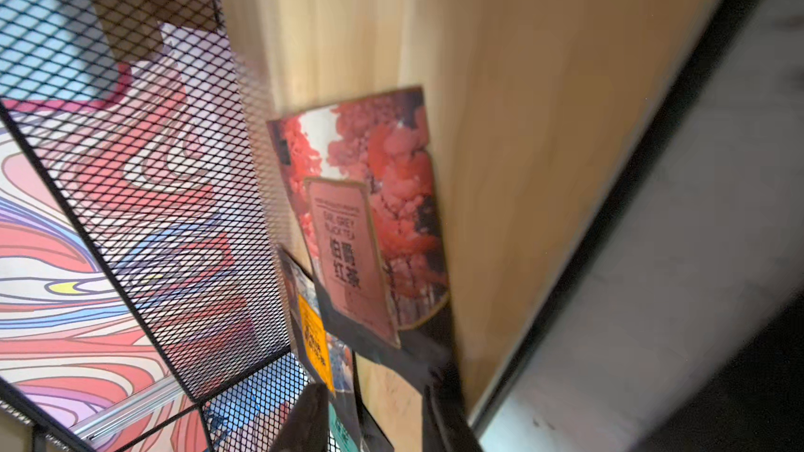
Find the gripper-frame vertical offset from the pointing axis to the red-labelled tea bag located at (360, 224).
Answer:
Up 4.2 centimeters.
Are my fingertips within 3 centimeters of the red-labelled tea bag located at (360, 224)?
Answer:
No.
